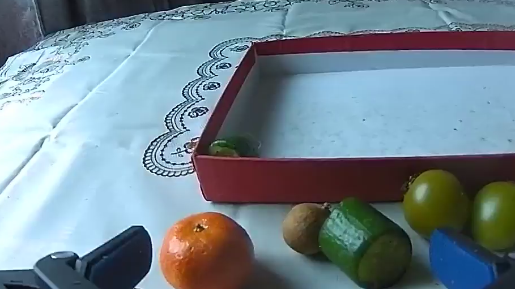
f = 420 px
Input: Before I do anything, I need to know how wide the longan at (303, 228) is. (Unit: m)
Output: 0.019 m
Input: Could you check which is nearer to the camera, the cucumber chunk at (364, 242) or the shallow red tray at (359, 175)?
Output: the cucumber chunk
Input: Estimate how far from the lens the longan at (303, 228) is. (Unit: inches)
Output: 7.8 in
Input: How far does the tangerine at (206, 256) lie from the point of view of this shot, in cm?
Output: 17.2 cm
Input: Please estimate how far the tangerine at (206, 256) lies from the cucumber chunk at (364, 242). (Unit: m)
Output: 0.068 m
